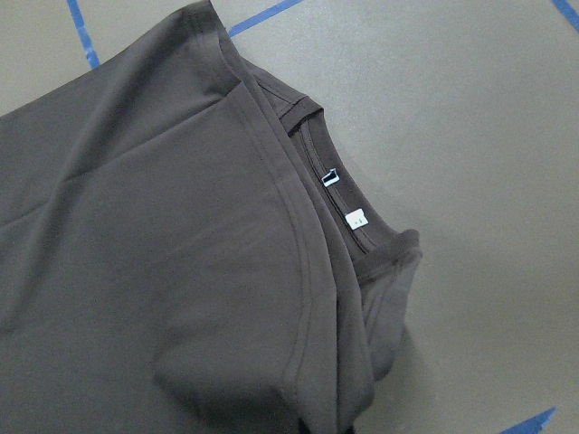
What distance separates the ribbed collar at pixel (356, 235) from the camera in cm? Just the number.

32.1

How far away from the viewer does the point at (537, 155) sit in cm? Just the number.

31.9

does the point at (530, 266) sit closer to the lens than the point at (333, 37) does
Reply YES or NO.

YES.

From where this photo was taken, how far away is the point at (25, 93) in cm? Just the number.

42.0

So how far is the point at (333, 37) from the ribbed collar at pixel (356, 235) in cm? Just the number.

18.6

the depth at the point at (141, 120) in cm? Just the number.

38.7

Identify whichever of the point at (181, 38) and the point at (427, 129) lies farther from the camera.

point at (181, 38)

